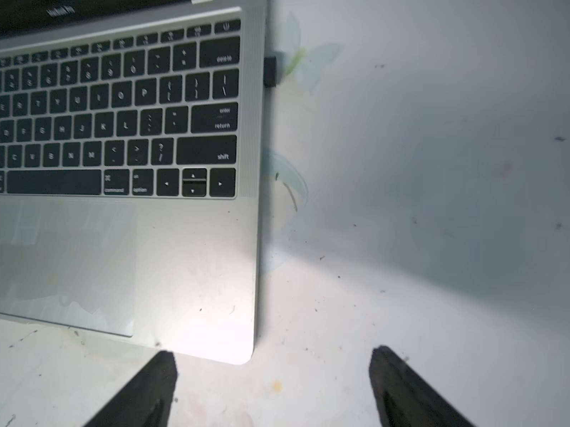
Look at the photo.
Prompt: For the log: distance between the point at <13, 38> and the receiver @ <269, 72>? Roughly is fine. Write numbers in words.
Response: twenty-two centimetres

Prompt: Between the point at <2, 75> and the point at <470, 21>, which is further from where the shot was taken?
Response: the point at <2, 75>

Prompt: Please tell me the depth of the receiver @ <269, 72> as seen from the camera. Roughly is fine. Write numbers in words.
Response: fifteen centimetres

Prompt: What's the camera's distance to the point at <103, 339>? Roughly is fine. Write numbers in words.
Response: seventeen centimetres

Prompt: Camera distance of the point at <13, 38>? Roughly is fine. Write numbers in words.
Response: nineteen centimetres

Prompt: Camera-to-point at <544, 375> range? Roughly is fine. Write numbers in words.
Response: thirteen centimetres

